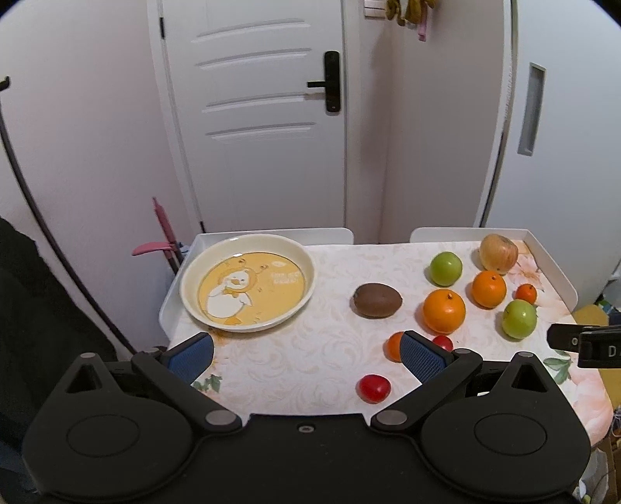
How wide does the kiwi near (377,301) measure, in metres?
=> About 0.047 m across.
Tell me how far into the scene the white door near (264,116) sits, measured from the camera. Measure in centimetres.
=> About 111.8 cm.
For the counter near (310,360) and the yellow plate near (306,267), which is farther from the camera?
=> It would be the yellow plate.
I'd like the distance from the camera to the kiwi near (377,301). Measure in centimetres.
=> Around 36.4 cm.
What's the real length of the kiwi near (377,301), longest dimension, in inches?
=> 2.7 in.
